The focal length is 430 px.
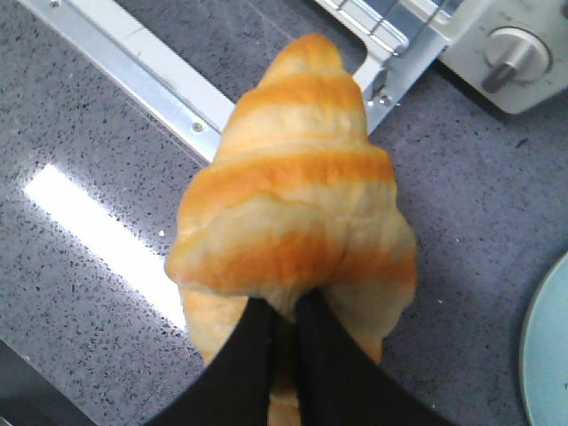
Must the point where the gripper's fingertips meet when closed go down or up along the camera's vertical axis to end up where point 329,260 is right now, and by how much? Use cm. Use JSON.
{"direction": "up", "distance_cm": 1.7}

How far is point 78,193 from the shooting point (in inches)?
11.47

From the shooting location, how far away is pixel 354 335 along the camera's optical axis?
0.117 m

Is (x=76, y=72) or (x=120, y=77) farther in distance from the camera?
(x=76, y=72)

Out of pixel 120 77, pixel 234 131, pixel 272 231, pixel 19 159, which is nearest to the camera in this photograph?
pixel 272 231

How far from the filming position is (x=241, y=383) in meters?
0.072

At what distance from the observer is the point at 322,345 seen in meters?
0.084

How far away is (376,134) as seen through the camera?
316 mm

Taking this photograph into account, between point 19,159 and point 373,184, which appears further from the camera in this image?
point 19,159

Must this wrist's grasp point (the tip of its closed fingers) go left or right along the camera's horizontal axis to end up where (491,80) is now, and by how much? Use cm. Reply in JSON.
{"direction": "right", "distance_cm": 11.3}

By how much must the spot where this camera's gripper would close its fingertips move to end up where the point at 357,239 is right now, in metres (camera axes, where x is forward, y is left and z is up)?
(-0.002, -0.018, 0.022)

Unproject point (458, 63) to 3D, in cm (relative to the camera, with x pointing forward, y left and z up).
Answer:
(28.3, -11.1, 9.1)

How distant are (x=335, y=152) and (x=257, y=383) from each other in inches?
2.62

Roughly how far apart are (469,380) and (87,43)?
0.331 metres

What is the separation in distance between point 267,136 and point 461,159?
237mm

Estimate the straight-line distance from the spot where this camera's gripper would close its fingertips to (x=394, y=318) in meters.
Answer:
0.030

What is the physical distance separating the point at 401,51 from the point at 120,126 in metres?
0.195

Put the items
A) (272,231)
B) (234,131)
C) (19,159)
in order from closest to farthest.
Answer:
(272,231) < (234,131) < (19,159)

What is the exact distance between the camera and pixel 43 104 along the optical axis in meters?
0.298

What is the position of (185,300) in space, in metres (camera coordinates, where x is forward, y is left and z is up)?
(0.118, 0.028, -0.026)

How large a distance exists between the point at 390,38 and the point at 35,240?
266 mm

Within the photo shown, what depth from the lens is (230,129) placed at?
0.426 feet

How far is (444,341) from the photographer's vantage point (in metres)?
0.300

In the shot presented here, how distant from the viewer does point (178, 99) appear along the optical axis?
0.269m

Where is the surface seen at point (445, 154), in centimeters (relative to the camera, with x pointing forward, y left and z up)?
(31.8, -11.5, 3.6)

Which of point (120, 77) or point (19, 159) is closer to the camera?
point (120, 77)

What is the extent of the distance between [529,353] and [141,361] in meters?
0.258
